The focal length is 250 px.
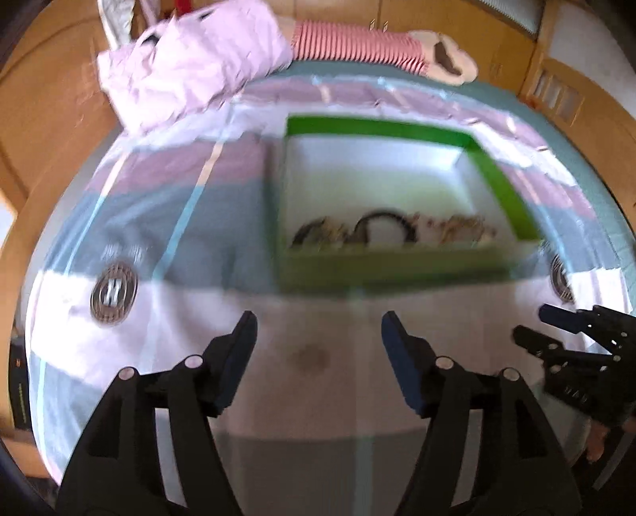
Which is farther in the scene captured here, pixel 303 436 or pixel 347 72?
pixel 347 72

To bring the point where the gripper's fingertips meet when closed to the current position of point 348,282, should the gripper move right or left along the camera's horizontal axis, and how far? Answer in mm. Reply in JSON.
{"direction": "right", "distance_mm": 27}

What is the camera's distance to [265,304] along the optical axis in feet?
0.711

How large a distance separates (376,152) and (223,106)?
0.353 m

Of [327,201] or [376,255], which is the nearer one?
[376,255]

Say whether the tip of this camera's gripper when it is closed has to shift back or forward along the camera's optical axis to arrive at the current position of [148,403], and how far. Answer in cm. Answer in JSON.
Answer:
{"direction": "back", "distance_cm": 7.4}

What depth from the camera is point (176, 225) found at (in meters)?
0.263

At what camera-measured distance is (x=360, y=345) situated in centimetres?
20.0

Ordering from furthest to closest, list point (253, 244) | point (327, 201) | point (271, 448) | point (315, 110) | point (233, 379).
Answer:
point (315, 110), point (327, 201), point (253, 244), point (271, 448), point (233, 379)

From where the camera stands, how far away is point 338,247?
0.802ft

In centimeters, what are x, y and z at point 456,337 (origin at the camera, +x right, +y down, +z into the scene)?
(13.6, 8.4, 20.2)

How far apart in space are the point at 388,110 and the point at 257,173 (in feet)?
1.076

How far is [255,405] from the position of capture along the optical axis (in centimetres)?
16.8

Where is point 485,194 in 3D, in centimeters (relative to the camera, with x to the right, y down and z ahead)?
(23.5, -8.1, 27.6)

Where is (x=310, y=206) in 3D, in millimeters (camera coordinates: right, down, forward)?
(-8, -53, 282)

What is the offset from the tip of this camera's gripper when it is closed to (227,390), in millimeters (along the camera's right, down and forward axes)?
(-30, 11, -63)

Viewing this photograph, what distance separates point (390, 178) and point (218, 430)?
353 mm

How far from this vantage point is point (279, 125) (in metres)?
0.390

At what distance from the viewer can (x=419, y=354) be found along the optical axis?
0.080 metres

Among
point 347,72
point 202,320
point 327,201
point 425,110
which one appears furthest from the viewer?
point 347,72

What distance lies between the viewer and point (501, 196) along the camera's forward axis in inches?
9.62

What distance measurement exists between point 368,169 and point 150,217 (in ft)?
1.012

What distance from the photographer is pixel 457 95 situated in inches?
21.66

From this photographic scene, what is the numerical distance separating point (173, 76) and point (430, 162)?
559 millimetres

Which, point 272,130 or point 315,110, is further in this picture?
point 315,110

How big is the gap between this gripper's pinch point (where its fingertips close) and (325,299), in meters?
0.093

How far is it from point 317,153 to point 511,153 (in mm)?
482
